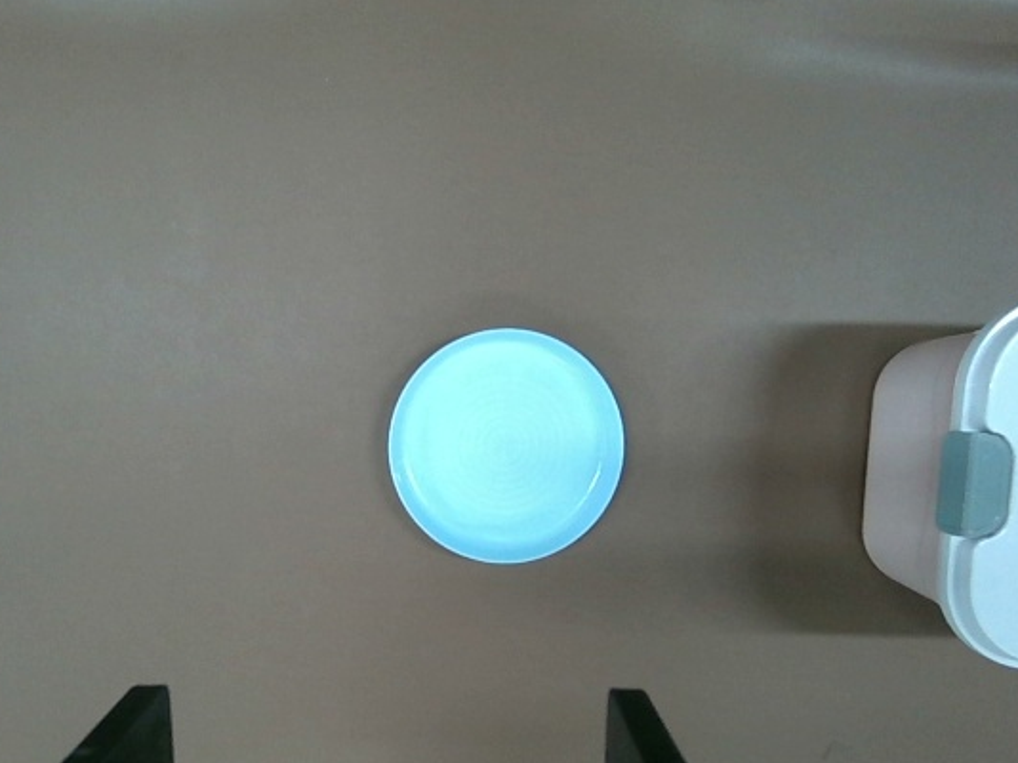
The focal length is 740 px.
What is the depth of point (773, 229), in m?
0.591
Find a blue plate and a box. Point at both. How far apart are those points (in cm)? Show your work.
Blue plate: pixel (508, 447), depth ≈ 59.9 cm
Box: pixel (961, 496), depth ≈ 45.3 cm
Offset in the image plane ≈ 26.9 cm
Depth offset = 59.9 - 45.3 = 14.6 cm
Distance = √(offset in the image plane² + depth offset²) = √(26.9² + 14.6²) = 30.6 cm
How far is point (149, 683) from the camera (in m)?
0.618
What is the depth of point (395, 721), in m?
0.625
